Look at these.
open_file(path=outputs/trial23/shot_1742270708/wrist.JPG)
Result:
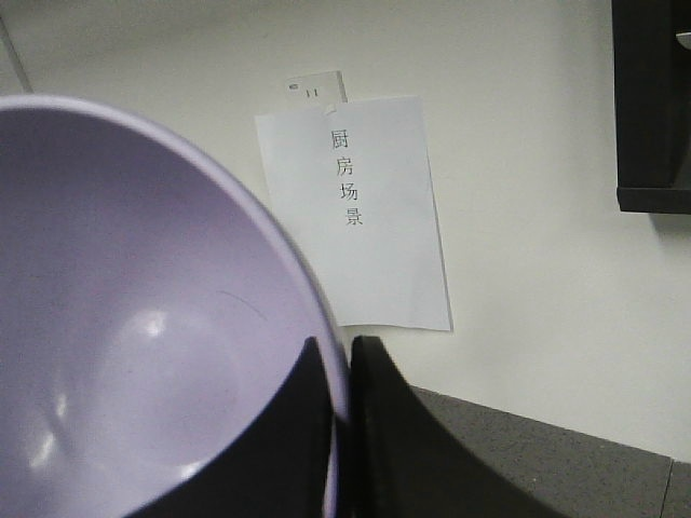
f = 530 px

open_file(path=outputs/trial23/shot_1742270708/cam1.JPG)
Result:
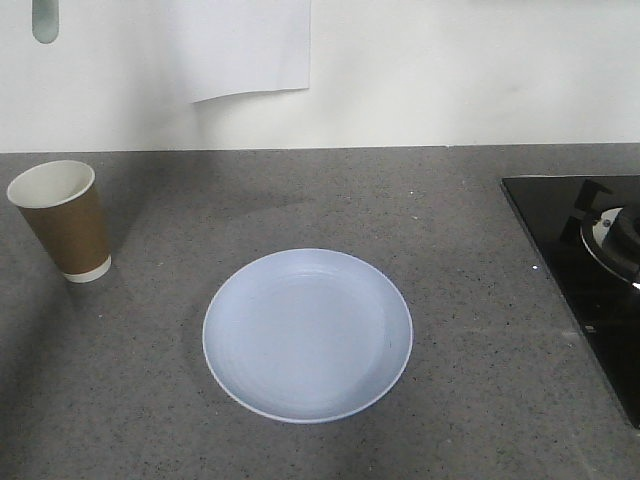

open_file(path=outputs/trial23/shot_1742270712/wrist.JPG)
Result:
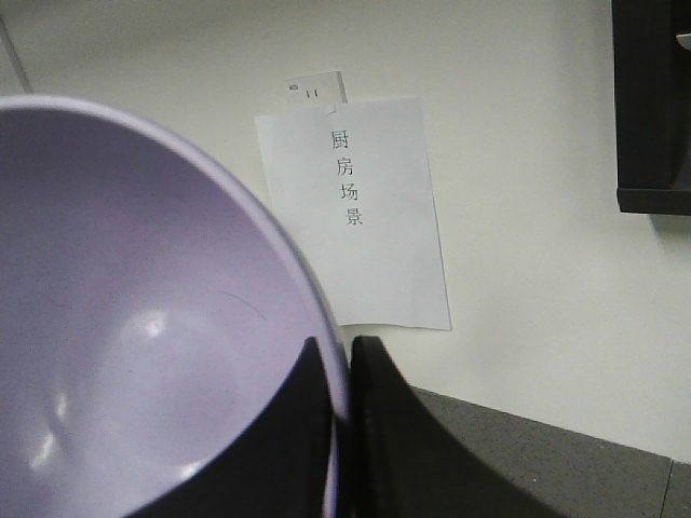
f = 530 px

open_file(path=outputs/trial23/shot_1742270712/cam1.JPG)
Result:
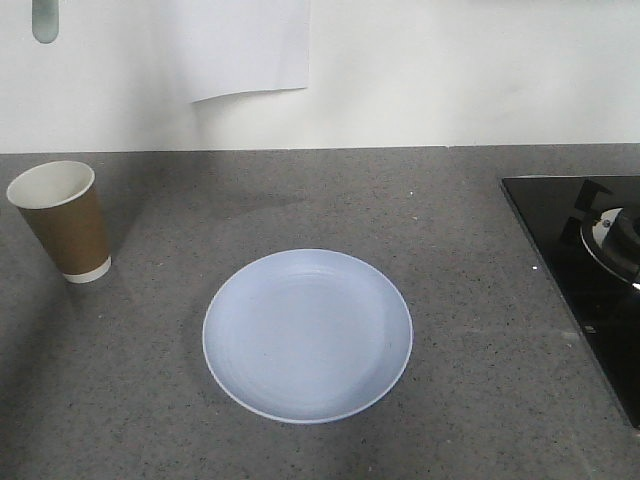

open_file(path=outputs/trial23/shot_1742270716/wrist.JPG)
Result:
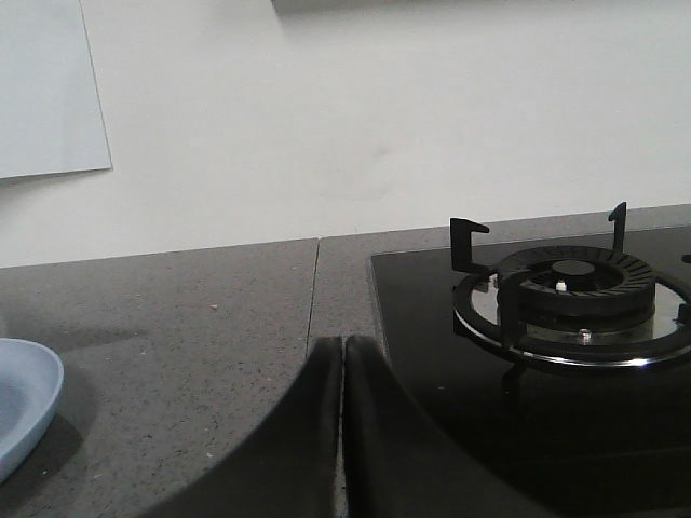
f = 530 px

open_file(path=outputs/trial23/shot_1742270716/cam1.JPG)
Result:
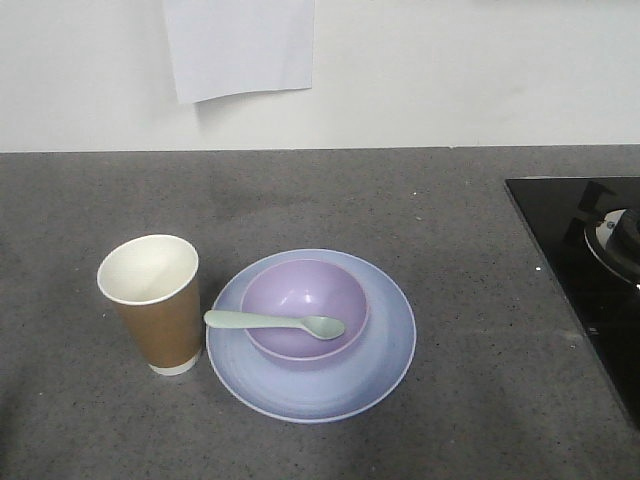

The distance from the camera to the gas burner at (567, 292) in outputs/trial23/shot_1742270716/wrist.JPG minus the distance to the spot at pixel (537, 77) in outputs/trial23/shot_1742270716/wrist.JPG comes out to -10 inches.
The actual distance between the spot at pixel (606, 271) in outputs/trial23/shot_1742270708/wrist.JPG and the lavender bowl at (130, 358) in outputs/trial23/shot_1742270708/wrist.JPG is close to 20 inches.
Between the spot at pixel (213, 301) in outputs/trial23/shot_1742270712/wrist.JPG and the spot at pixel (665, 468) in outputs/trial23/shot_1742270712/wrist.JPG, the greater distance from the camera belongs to the spot at pixel (665, 468) in outputs/trial23/shot_1742270712/wrist.JPG.
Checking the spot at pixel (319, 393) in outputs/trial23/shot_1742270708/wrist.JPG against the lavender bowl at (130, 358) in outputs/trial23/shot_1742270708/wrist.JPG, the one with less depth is the spot at pixel (319, 393) in outputs/trial23/shot_1742270708/wrist.JPG.
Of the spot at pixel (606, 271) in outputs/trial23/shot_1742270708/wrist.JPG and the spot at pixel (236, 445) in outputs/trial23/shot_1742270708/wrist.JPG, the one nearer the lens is the spot at pixel (236, 445) in outputs/trial23/shot_1742270708/wrist.JPG.
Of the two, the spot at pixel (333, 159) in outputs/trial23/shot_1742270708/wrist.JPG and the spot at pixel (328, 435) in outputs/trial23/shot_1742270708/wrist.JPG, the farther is the spot at pixel (333, 159) in outputs/trial23/shot_1742270708/wrist.JPG.
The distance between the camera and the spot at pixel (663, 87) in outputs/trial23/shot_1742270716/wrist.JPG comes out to 25 inches.
